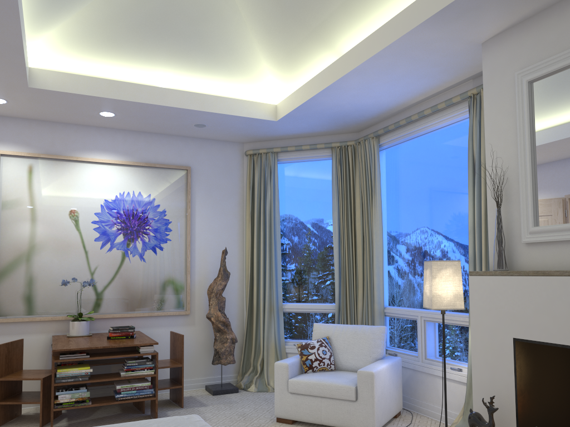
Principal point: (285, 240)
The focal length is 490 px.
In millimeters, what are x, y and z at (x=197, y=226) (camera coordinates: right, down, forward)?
(-877, -140, 4929)

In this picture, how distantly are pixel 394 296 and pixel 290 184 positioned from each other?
157 cm

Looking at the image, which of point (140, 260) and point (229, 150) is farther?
point (229, 150)

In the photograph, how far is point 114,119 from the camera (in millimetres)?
4360

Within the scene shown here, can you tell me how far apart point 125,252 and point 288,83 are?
2141 mm

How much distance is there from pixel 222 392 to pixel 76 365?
143 cm

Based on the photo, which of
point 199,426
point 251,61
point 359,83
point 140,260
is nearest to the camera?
point 199,426

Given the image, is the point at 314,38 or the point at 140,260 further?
the point at 140,260

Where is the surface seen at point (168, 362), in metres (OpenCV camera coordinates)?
(-1.01, 1.07, 4.28)

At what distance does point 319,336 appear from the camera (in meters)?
4.07

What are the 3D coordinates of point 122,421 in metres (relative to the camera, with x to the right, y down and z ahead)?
(-1.25, 1.40, 3.80)

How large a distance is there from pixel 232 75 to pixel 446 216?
2145mm

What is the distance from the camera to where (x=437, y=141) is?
395cm

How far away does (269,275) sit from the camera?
4946mm

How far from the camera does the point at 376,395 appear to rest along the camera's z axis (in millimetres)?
3382

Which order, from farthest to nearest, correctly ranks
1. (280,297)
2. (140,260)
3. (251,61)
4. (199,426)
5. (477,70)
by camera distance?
(280,297) → (140,260) → (251,61) → (477,70) → (199,426)

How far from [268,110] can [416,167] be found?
140cm

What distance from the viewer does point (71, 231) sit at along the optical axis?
14.5ft

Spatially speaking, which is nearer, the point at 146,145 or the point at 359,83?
the point at 359,83

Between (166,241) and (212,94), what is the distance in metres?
1.45

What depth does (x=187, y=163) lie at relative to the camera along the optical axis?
16.2 feet

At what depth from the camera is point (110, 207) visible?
4.58 metres

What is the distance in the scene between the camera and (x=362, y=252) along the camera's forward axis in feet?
15.2
